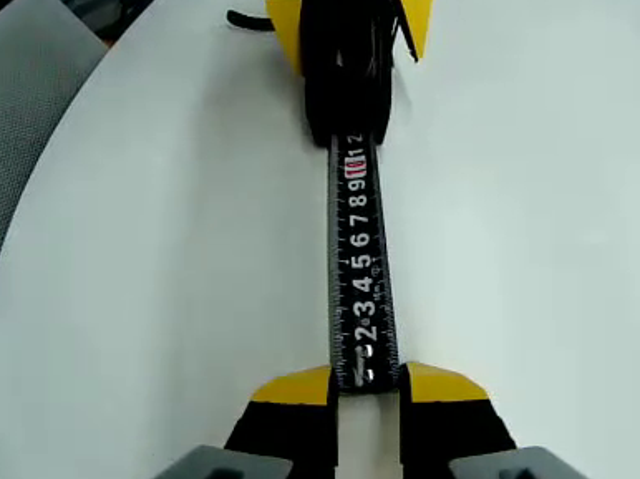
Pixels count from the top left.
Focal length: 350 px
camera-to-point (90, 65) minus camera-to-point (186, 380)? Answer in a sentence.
From the camera, point (90, 65) is more distant than point (186, 380) by 19.8 cm.
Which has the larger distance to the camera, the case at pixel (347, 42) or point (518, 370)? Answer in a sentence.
Between point (518, 370) and the case at pixel (347, 42), the one that lies farther from the camera is the case at pixel (347, 42).
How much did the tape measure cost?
I can't tell its price from the photo.
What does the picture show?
A black tape measure with white numbers is pulled out over a white surface, with black and yellow gripper fingers at its end.
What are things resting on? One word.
Table
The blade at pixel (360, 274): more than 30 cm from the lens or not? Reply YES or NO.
NO
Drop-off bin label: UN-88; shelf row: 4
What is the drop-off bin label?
The drop-off bin label is UN-88.
